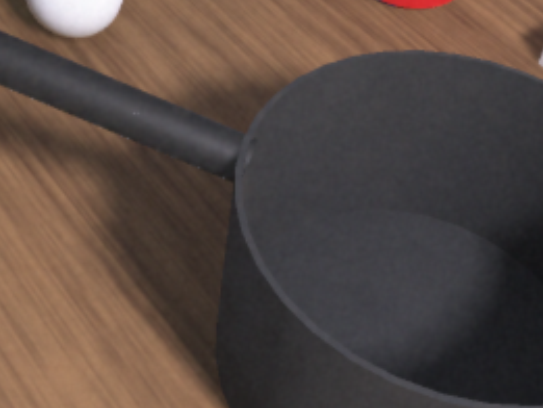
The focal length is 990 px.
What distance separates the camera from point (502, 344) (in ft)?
1.674

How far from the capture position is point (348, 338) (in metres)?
0.500

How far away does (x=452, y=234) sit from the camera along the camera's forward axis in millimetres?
557

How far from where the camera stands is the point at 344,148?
51.8 centimetres

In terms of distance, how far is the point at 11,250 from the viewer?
0.513 m

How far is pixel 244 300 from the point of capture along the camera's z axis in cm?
40.7

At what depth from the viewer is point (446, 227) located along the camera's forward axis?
1.835ft
